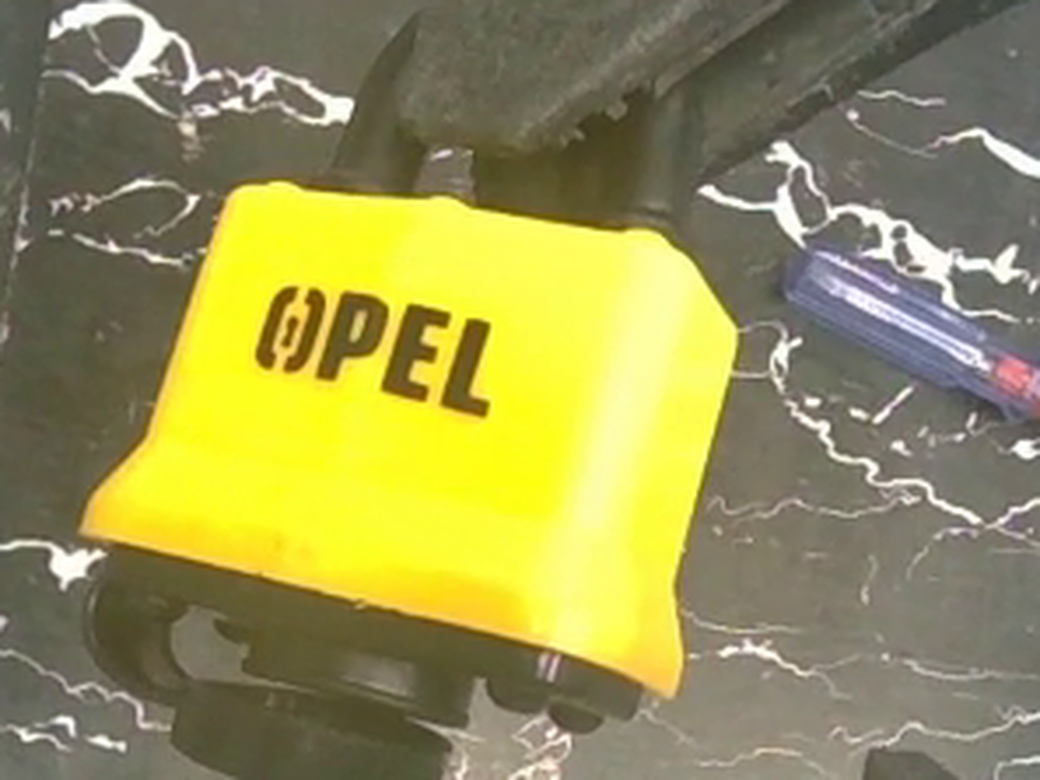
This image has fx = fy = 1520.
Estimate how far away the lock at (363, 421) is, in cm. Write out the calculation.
Real size: about 4.5 cm
Opposite edges: (168, 372), (694, 505)
Apparent size = sqrt((694 - 168)^2 + (505 - 372)^2) = 543 px
Distance from the camera = focal length * real size / apparent size = 1520 * 4.5 / 543 = 12.6 cm
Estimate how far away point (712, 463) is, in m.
0.42
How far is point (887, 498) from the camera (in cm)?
43.3
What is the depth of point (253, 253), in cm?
12.6
